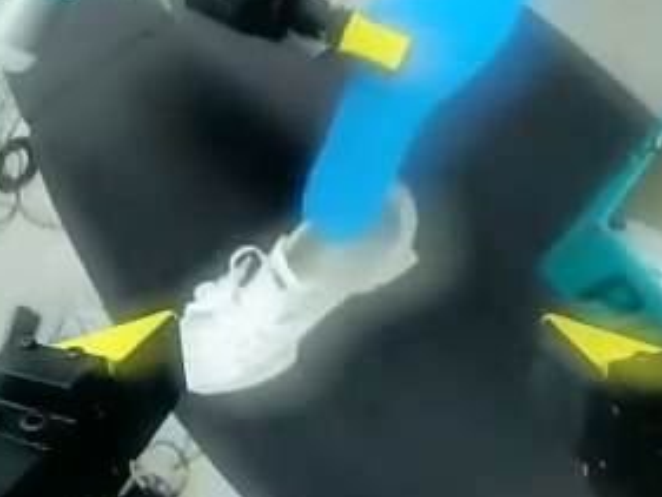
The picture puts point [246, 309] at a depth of 42.9 centimetres.
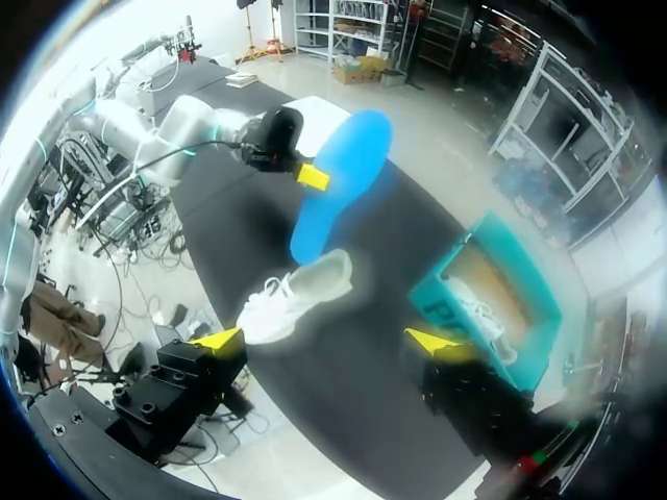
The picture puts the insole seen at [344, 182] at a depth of 27.1 centimetres.
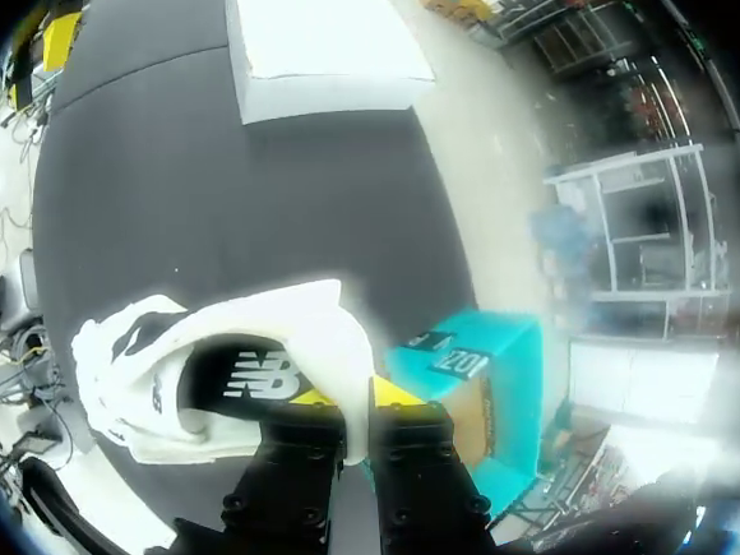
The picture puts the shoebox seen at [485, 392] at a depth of 48.1 centimetres.
